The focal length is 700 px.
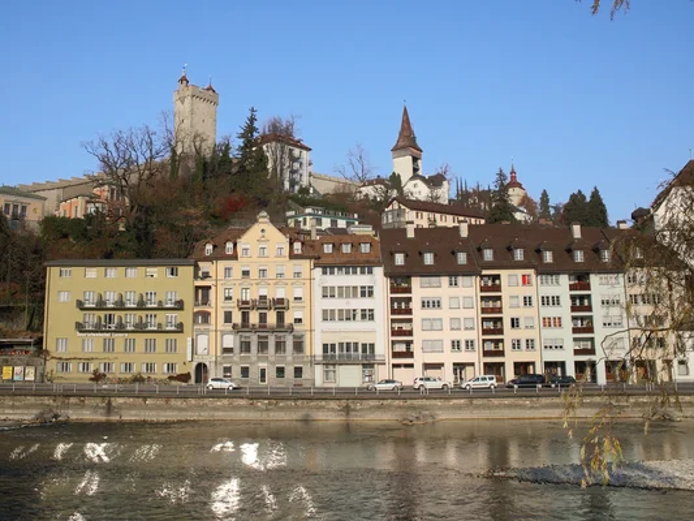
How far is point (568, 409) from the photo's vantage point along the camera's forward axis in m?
16.9

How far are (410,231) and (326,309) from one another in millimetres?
13395

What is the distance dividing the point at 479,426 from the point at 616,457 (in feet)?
118

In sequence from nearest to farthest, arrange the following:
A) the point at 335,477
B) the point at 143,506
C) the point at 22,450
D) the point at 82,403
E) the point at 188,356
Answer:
the point at 143,506, the point at 335,477, the point at 22,450, the point at 82,403, the point at 188,356

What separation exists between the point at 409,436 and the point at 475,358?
917 inches

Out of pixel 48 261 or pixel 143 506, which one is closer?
pixel 143 506

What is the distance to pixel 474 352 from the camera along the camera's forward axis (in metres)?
67.6

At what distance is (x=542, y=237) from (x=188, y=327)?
125 ft

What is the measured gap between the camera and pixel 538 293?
226ft

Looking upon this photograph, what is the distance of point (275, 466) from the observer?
35.5 meters

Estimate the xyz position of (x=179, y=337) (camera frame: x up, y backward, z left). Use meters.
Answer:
(-7.53, -67.86, 16.32)

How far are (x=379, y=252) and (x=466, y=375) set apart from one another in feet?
49.0

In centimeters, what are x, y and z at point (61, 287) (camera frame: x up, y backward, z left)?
(-266, -6946, 2835)

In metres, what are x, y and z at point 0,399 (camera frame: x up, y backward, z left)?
(-10.76, -54.23, 26.88)

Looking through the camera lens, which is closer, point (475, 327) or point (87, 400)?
point (87, 400)

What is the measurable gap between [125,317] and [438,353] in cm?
3083

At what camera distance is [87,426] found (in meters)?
51.0

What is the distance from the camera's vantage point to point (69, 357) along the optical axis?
2658 inches

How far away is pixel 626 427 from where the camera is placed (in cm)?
4876

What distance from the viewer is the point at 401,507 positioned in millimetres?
27244

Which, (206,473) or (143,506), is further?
(206,473)

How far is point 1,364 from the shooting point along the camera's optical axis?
65.2 metres

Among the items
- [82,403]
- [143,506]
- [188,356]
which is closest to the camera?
[143,506]
